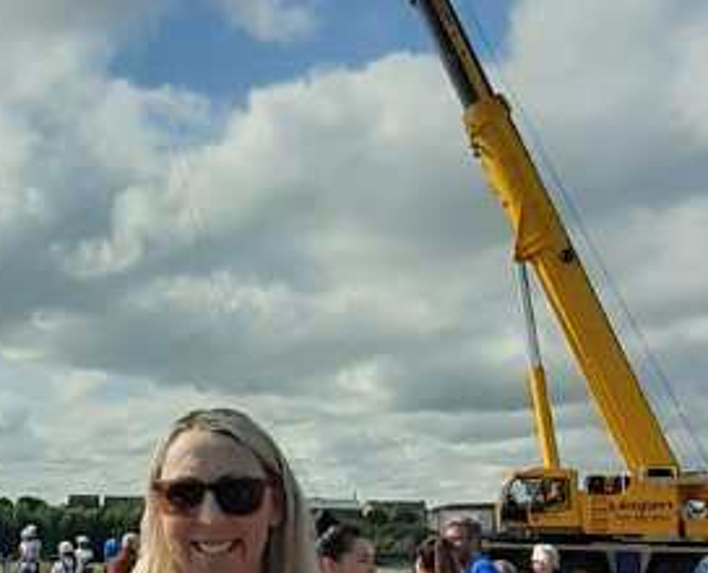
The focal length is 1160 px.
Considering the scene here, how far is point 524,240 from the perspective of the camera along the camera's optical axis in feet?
73.0

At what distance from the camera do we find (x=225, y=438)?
2.24m

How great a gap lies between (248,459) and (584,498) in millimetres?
22064

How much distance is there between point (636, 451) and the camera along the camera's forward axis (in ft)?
76.1

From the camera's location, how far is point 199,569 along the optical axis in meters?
2.11

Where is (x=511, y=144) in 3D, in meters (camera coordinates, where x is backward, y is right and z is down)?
(-22.26, 2.83, -2.61)

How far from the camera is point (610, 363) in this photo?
74.2 feet

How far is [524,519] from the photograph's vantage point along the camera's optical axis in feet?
78.2

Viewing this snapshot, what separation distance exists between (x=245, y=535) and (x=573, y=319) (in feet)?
68.0

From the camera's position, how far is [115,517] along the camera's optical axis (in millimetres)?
49676

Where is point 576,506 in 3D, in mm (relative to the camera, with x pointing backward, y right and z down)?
(-23578, 4237, 4309)

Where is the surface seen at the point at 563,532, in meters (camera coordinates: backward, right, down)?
(-23.75, 4.02, 4.86)

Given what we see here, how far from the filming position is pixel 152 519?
2244 mm

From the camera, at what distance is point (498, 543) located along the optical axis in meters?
23.6

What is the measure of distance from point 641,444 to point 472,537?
16402 millimetres

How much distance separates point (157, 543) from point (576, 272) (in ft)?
67.6
